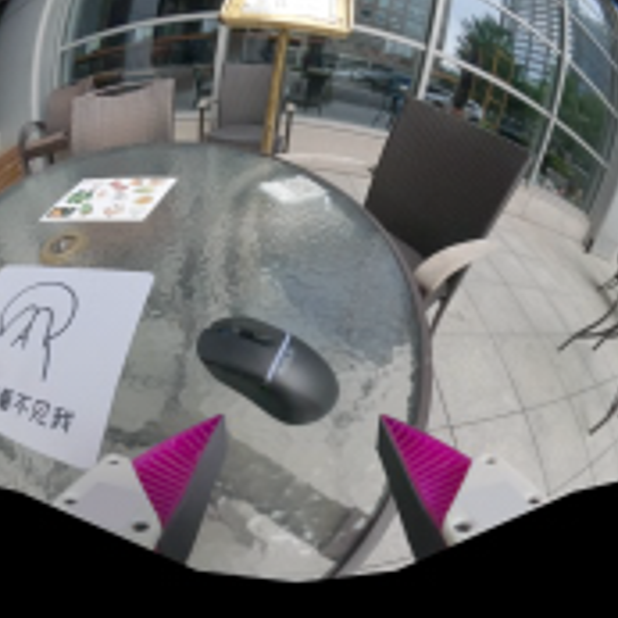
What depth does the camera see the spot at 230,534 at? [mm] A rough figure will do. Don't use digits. One hundred fifty-four millimetres.
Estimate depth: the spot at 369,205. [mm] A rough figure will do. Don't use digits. One thousand one hundred forty-five millimetres.
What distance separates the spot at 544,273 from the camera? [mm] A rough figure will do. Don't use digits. Two thousand one hundred eighty-four millimetres.
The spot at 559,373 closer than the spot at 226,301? No.
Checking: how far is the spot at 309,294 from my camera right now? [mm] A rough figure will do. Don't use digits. Three hundred twenty-four millimetres.
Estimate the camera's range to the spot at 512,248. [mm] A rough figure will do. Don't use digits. Two thousand three hundred sixty-two millimetres.
